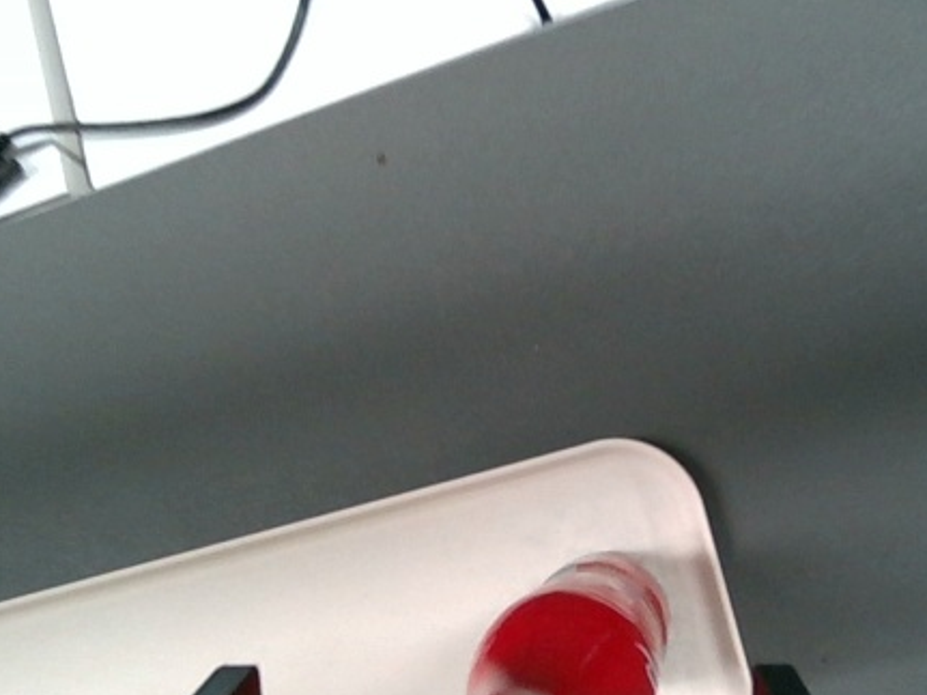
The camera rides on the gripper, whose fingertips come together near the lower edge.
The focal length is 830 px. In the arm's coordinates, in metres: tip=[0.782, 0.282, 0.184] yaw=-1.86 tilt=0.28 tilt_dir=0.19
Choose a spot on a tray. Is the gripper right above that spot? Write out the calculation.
Tray: pixel (360, 610)
Going straight down, the gripper lands at: (540, 635)
Error right in the image ≈ -0.095 m
Error up in the image ≈ -0.011 m (measured parallel to the ground, though from here the point appears above the landing spot)
Image right, in the arm's axes = (cos(yaw), sin(yaw)) = (cos(-1.86), sin(-1.86)) = (-0.285, -0.958)
Image up, in the arm's axes = (-sin(yaw), cos(yaw)) = (0.958, -0.285)
Move = error right × image right + error up × image up = -0.095 × (-0.285, -0.958) + (-0.011) × (0.958, -0.285) = (0.017, 0.094) m
New position = tip + move = (0.782, 0.282) + (0.017, 0.094) = (0.799, 0.376) m
Length of the move = √(0.017² + 0.094²) = 0.096 m
Lined up (within 0.02 m)? 0.096 ≥ 0.02, so no
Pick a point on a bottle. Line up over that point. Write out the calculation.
Bottle: pixel (566, 665)
Going straight down, the gripper lands at: (540, 635)
Error right in the image ≈ 0.007 m
Error up in the image ≈ -0.005 m
Image right, in the arm's axes = (cos(yaw), sin(yaw)) = (cos(-1.86), sin(-1.86)) = (-0.285, -0.958)
Image up, in the arm's axes = (-sin(yaw), cos(yaw)) = (0.958, -0.285)
Move = error right × image right + error up × image up = 0.007 × (-0.285, -0.958) + (-0.005) × (0.958, -0.285) = (-0.007, -0.005) m
New position = tip + move = (0.782, 0.282) + (-0.007, -0.005) = (0.775, 0.277) m
Length of the move = √((-0.007)² + (-0.005)²) = 0.009 m
Lined up to begin with (within 0.02 m)? 0.009 < 0.02, so yes
